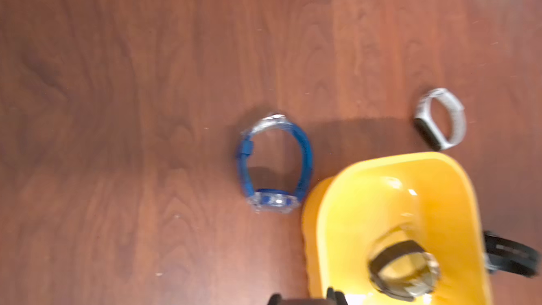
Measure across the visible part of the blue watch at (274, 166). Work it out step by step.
True span: about 7.7 cm
Edge pixels: (269, 115), (280, 212)
Span in the image = sqrt((280 - 269)^2 + (212 - 115)^2) = 98 px
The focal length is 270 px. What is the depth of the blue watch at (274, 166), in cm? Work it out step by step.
Depth = focal length * true span / span in the image = 270 * 7.7 / 98 = 21.2 cm
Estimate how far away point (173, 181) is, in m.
0.221
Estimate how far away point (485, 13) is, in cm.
39.5
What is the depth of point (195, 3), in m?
0.242
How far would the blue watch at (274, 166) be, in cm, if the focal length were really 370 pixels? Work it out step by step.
Depth = focal length * true span / span in the image = 370 * 7.7 / 98 = 29.1 cm
